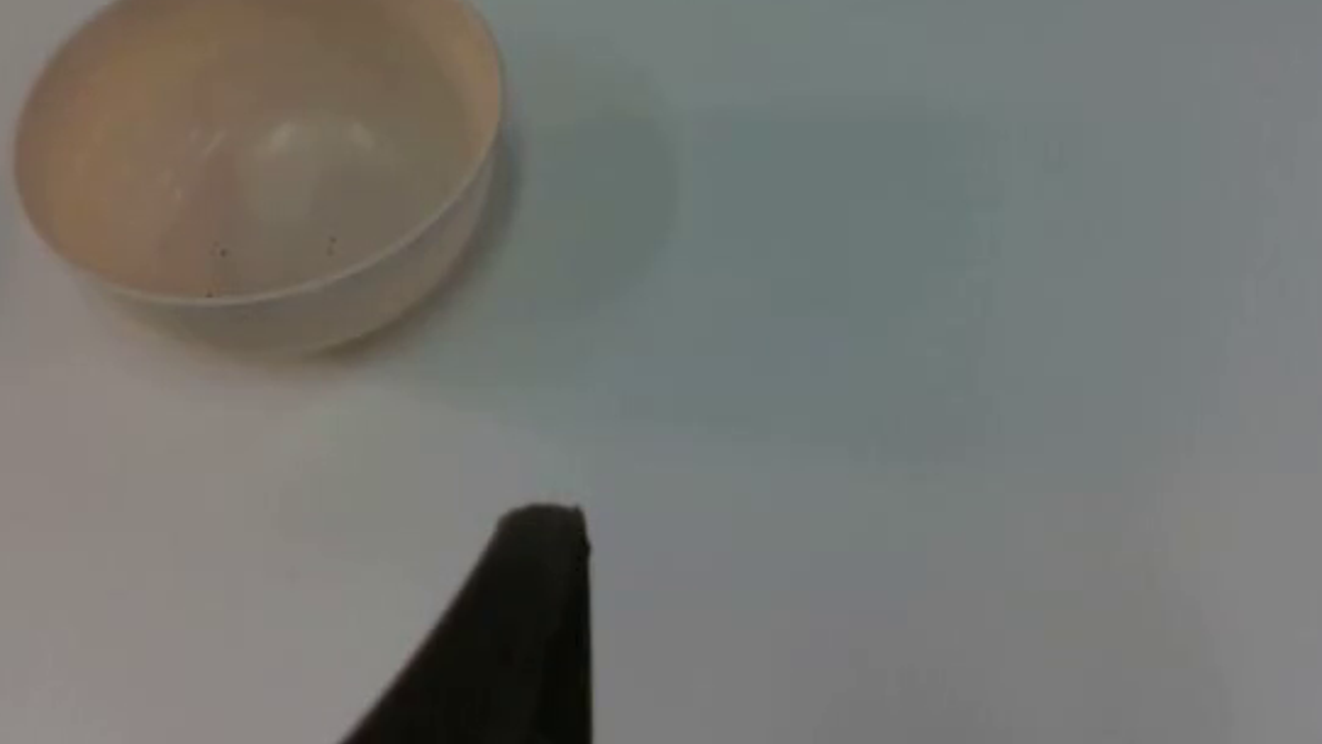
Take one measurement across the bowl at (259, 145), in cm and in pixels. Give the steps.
Real size: about 14.0 cm
Edge pixels: (21, 113), (495, 173)
Size in the image = sqrt((495 - 21)^2 + (173 - 113)^2) = 478 px
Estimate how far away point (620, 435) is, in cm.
44.2
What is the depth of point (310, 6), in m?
0.49
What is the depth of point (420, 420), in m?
0.45
